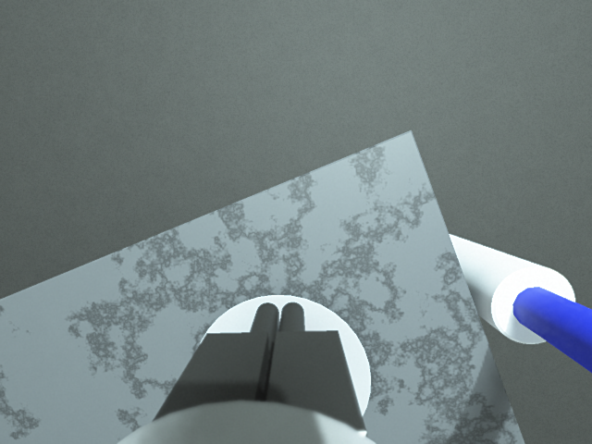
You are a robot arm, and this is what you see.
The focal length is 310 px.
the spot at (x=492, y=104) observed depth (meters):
1.097
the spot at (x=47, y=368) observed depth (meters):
0.406
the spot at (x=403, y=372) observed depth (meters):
0.382
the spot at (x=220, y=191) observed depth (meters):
1.182
